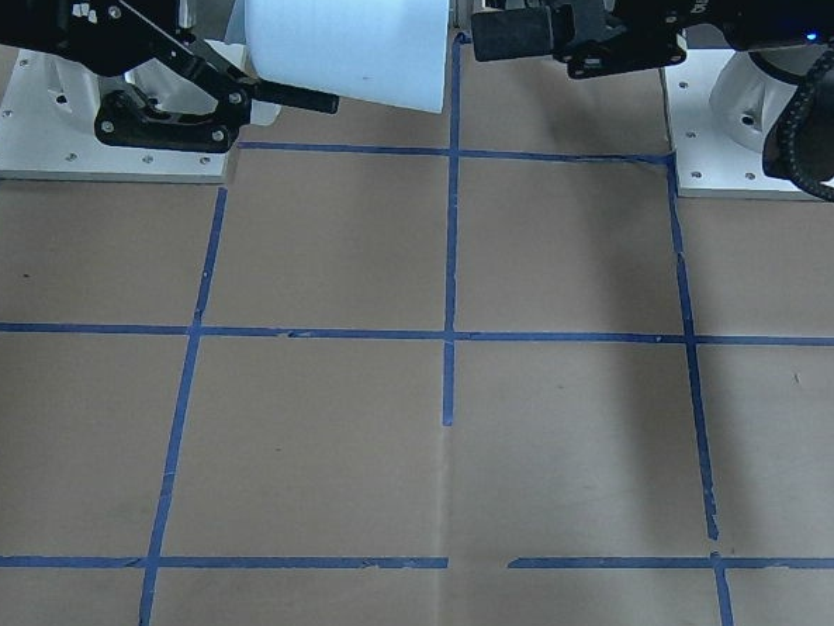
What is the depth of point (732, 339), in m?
0.985
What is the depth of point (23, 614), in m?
0.812
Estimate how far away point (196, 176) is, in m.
1.051
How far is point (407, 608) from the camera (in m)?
0.830
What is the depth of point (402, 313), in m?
0.984
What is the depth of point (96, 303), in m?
0.967
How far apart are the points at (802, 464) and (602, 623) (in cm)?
24.6
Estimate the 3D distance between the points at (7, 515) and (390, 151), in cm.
53.8
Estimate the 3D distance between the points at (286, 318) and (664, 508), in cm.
41.4
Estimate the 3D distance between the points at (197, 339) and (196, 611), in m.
0.274
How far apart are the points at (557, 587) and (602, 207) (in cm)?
43.3
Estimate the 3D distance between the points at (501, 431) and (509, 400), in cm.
3.5
